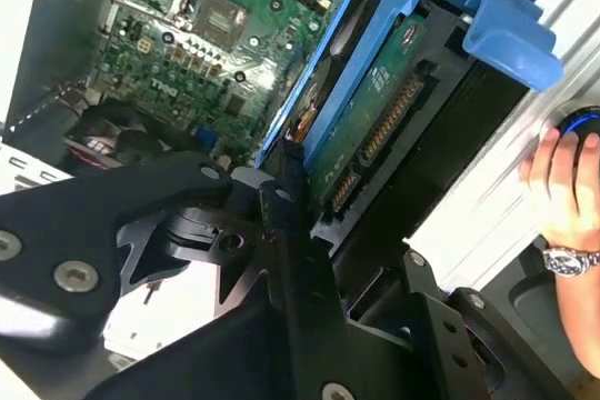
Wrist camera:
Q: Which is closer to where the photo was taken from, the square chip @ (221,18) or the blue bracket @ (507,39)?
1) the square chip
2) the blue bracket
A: 2
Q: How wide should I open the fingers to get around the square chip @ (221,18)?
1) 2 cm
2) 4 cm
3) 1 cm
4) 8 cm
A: 2
